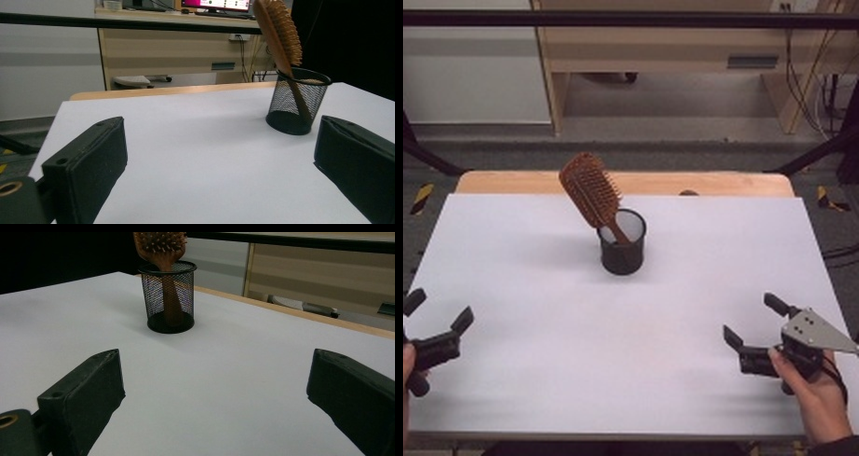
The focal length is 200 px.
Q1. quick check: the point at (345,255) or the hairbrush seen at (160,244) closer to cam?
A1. The hairbrush seen at (160,244)

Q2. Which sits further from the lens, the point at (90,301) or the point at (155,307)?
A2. The point at (90,301)

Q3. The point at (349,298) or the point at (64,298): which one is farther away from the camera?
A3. The point at (349,298)

